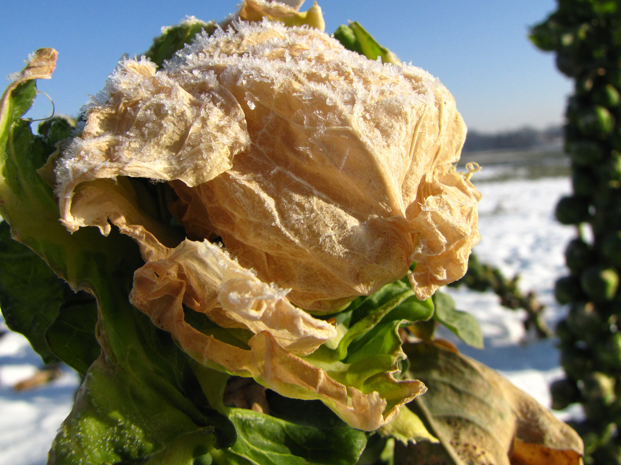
Estimate the distance from the camera to the brown dried leaf located at (301,161). I need it in m. Digits only.
=> 0.172
